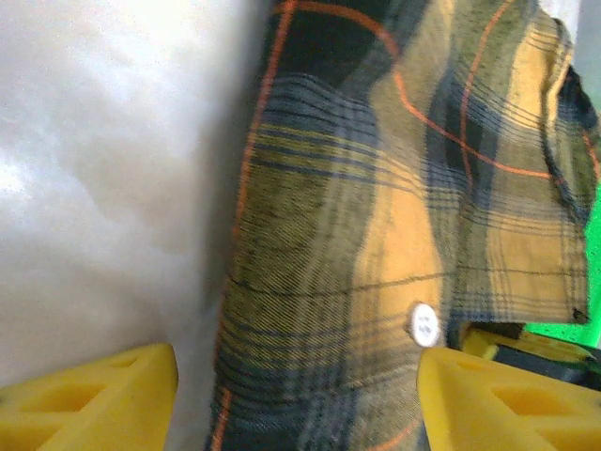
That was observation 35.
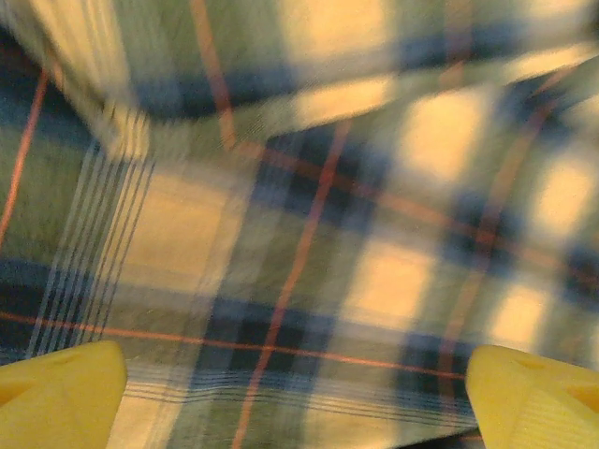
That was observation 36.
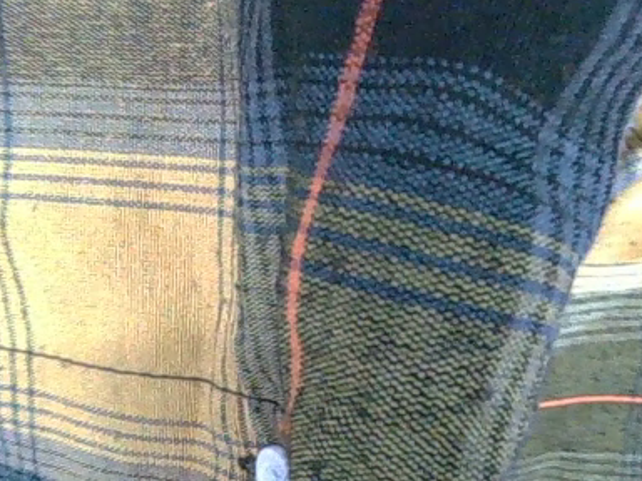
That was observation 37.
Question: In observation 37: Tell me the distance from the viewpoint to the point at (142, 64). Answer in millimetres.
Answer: 153

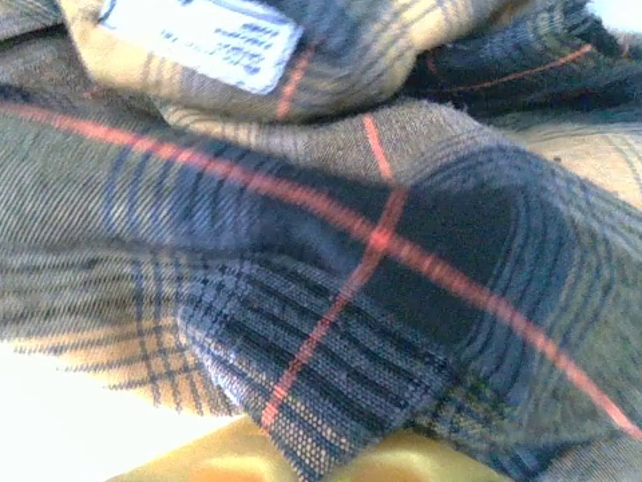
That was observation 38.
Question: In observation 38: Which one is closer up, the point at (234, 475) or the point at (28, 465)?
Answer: point at (234, 475)

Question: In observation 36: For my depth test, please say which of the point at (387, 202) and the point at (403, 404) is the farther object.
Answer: point at (403, 404)

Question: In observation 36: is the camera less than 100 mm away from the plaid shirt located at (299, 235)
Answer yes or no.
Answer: no

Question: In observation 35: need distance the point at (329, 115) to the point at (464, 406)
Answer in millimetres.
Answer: 69

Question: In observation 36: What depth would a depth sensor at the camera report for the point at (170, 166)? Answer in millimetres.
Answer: 172

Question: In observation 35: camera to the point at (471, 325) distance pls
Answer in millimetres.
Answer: 231

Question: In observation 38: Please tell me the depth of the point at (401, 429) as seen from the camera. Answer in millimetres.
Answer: 75

